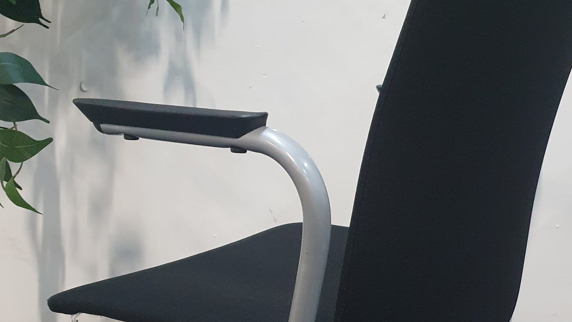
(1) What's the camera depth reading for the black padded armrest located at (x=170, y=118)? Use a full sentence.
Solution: The distance between the lens and the black padded armrest located at (x=170, y=118) is 1.20 metres.
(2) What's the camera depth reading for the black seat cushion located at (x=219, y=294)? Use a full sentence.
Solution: The distance between the lens and the black seat cushion located at (x=219, y=294) is 1.39 metres.
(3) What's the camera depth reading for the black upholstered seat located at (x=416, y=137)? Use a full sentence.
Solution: The distance between the lens and the black upholstered seat located at (x=416, y=137) is 1.15 metres.
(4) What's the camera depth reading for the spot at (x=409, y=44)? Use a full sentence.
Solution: The distance between the lens and the spot at (x=409, y=44) is 1.10 metres.
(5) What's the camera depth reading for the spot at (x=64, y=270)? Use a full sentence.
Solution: The distance between the lens and the spot at (x=64, y=270) is 2.23 metres.
